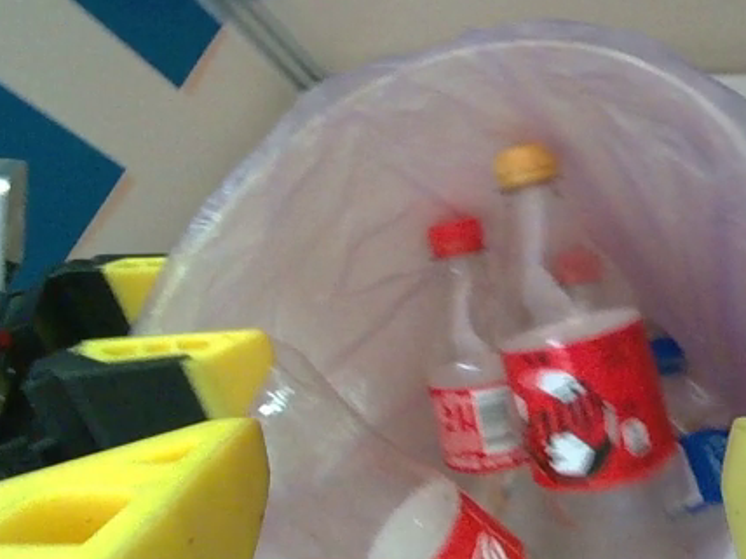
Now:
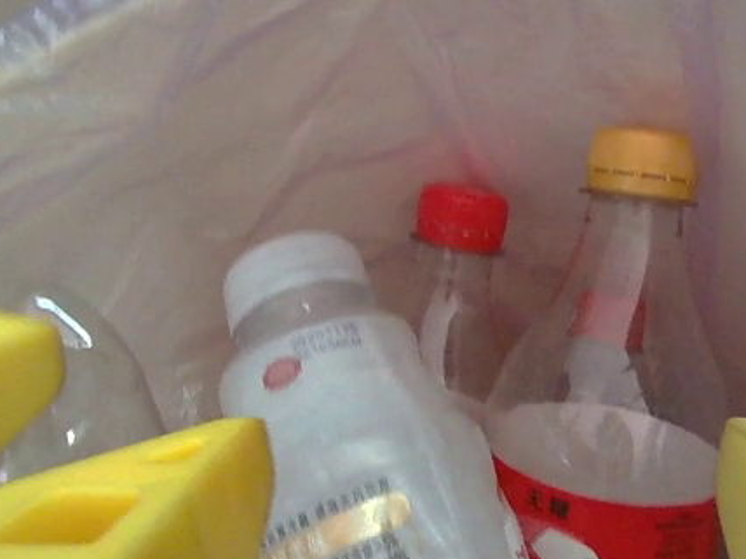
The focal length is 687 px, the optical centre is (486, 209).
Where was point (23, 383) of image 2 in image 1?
[263, 354]
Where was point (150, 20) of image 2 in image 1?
[253, 193]
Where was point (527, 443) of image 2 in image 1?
[521, 337]
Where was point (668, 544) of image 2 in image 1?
[607, 357]
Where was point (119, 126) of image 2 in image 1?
[256, 250]
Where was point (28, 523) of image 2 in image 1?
on the gripper
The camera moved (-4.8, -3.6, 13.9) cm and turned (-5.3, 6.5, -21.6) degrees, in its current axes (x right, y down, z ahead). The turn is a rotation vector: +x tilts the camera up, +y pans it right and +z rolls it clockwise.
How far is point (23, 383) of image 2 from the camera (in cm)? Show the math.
Same point in image 1: (263, 354)
Lens distortion: small
Without the rotation = (263, 354) rotated by (5.3, -6.5, 21.6) degrees = (149, 185)
Parallax in y = 185 − 383 = -198 px
Pixels from centre = 185 − 209 = -24 px
Depth = (focal length × move down − pixels from centre × move ahead) / parallax = (687 × (-3.6) − (-24) × 13.9) / (-198) = (-2473.2 − (-333.6)) / (-198) = -2139.6 / (-198) = 10.8 cm
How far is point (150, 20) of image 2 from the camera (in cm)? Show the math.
Same point in image 1: (253, 193)
Lens distortion: small
Without the rotation = (253, 193) rotated by (5.3, -6.5, 21.6) degrees = (197, 23)
Parallax in x = 197 − 150 = 47 px
Pixels from centre = 197 − 486 = -289 px
Depth = (focal length × move right − pixels from centre × move ahead) / parallax = (687 × (-4.8) − (-289) × 13.9) / 47 = (-3297.6 − (-4017.1)) / 47 = 719.5 / 47 = 15.3 cm
